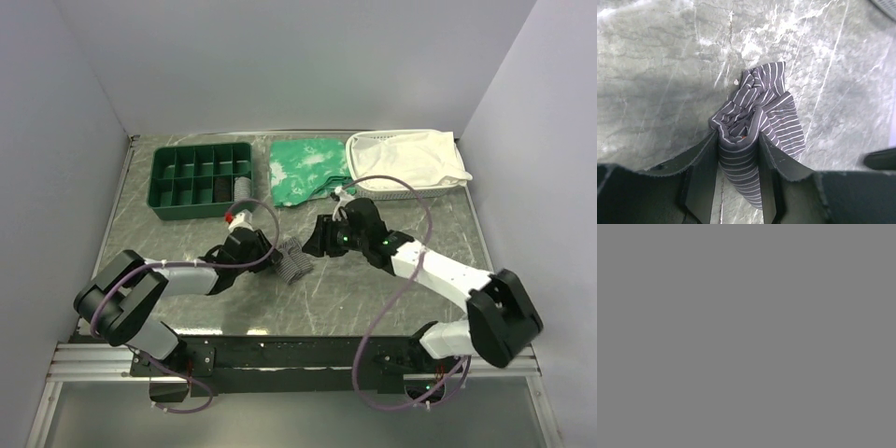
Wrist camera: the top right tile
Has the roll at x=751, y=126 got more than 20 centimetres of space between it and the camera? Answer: no
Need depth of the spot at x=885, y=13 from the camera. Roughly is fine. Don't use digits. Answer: thirty-eight centimetres
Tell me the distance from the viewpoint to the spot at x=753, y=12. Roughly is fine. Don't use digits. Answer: seventeen centimetres
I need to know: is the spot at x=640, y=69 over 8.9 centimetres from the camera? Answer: yes
